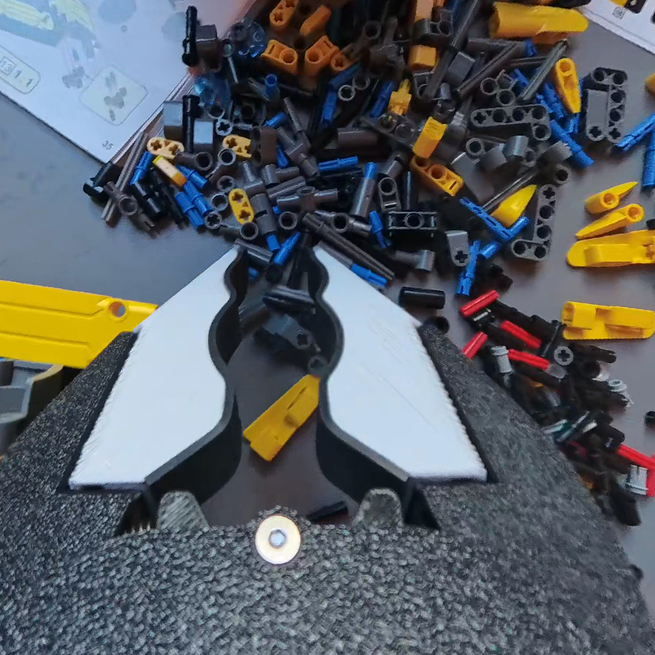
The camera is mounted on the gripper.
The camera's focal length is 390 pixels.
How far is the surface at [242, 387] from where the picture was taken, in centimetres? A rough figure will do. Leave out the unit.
16

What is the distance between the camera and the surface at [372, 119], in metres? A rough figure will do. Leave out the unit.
0.15

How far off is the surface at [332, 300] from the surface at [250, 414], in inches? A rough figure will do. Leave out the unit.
3

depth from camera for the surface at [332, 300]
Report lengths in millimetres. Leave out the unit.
107

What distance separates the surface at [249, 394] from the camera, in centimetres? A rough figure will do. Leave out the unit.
16

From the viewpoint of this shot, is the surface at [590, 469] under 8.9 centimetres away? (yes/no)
no

